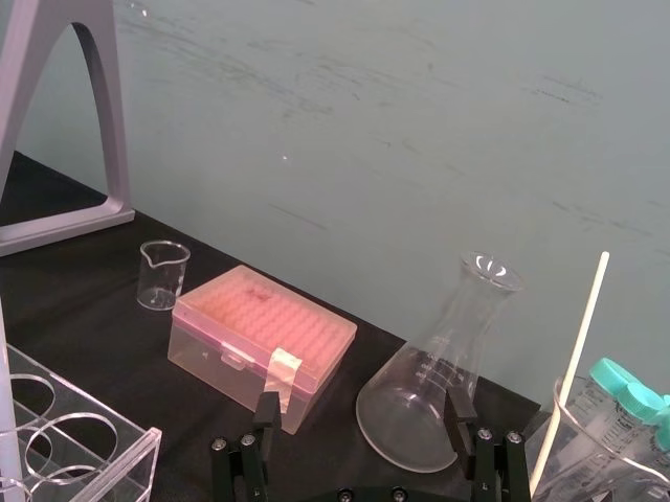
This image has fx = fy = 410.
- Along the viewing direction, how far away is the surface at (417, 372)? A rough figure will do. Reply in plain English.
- It's 28 cm away.
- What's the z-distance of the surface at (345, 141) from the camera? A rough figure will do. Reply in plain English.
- 65 cm.
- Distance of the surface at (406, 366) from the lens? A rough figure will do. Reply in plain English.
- Roughly 29 cm from the viewpoint.
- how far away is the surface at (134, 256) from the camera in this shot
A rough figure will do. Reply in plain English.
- Somewhere near 41 cm.
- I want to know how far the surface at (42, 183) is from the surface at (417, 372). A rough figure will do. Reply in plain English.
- Roughly 47 cm.
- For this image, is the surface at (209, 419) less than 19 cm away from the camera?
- no
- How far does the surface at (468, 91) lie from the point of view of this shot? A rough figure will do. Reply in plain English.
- Close to 58 cm.
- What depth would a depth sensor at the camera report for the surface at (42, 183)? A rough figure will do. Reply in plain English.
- The surface at (42, 183) sits about 48 cm away.
